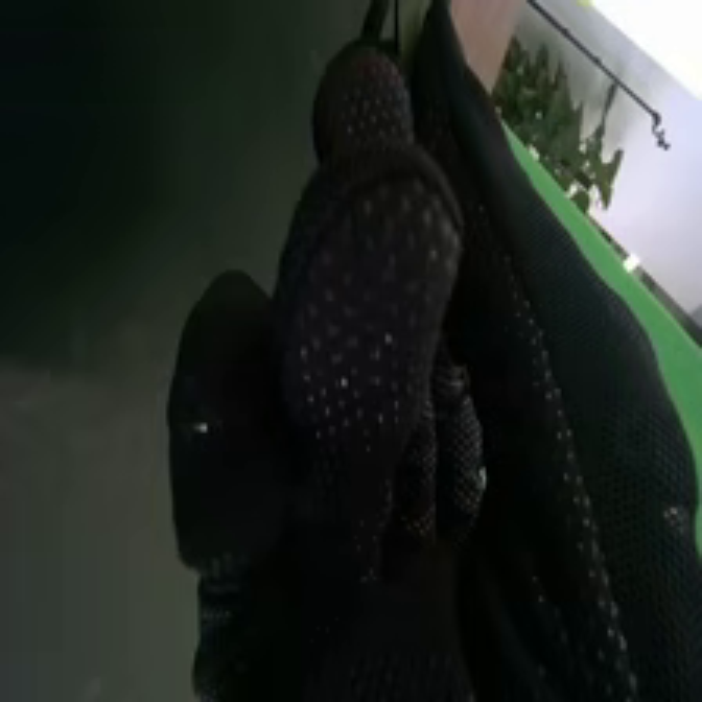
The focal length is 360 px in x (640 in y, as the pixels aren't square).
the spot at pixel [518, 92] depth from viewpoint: 1.66 m
